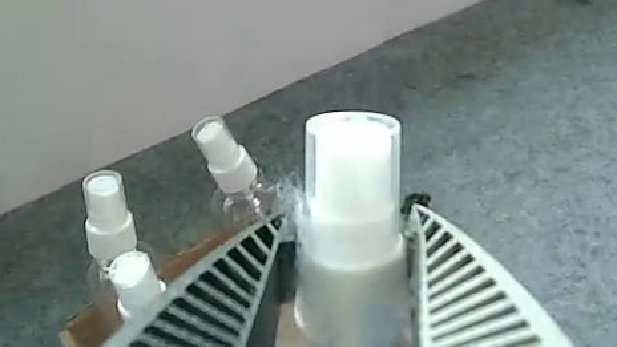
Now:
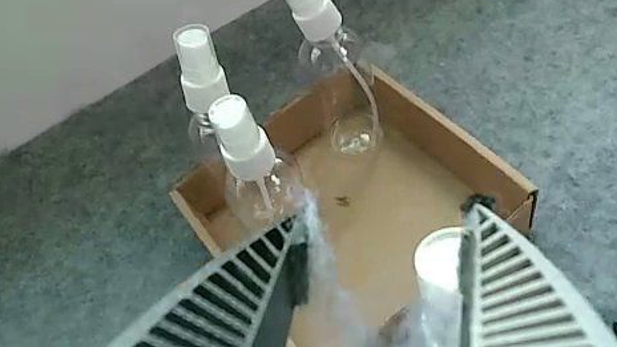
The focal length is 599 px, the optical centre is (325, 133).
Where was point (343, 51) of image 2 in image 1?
[256, 202]
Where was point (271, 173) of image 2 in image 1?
hidden
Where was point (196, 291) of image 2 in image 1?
on the gripper
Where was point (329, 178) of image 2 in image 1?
hidden
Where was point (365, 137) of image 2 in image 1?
hidden
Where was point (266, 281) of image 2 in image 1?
on the gripper
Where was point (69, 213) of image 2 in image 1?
out of view
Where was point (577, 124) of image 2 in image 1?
hidden
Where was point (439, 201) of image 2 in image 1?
out of view
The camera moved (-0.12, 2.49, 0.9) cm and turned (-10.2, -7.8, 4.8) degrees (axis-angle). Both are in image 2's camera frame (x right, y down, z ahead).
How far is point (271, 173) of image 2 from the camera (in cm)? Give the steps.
Match in image 1: hidden, so can't triangulate
Depth by eye ≈ 28.6 cm
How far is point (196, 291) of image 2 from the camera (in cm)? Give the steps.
Match in image 1: it moves with the camera, so can't triangulate
Depth by eye ≈ 10.5 cm
